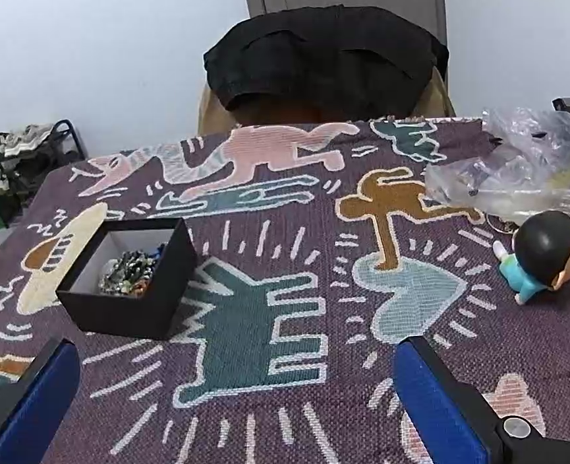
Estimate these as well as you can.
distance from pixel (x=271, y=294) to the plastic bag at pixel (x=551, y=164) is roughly 34.8 cm
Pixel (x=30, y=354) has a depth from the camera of 35.0 cm.
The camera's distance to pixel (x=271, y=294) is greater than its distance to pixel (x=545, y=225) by 9.9 cm.
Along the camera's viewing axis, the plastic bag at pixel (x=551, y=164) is 38.8 cm out.
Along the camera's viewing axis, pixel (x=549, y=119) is 41.3 cm out.
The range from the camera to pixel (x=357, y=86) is 73.0 cm.
